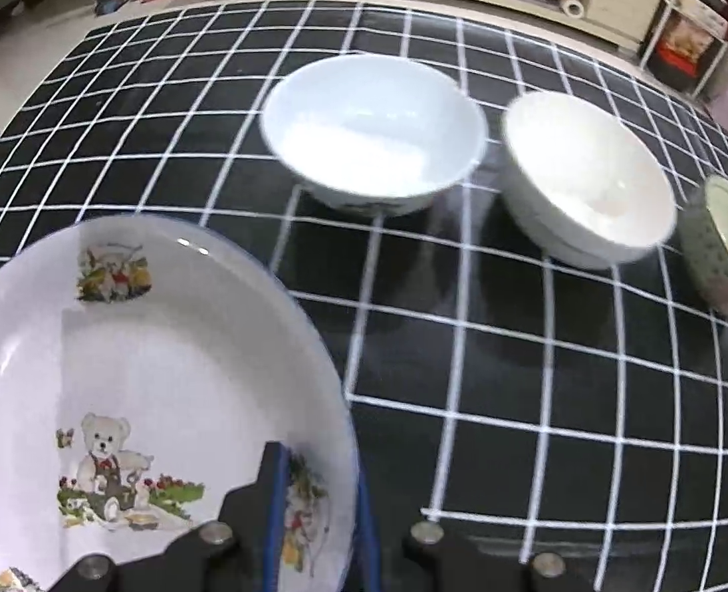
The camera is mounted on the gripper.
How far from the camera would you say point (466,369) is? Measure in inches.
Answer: approx. 7.7 inches
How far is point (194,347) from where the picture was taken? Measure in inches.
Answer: approx. 5.4 inches
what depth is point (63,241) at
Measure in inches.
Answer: approx. 5.0 inches
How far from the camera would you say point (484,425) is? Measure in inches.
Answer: approx. 7.3 inches
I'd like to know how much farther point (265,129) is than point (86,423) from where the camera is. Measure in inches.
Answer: approx. 2.5 inches
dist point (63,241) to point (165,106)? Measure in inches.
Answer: approx. 8.3 inches
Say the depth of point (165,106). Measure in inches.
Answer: approx. 11.1 inches
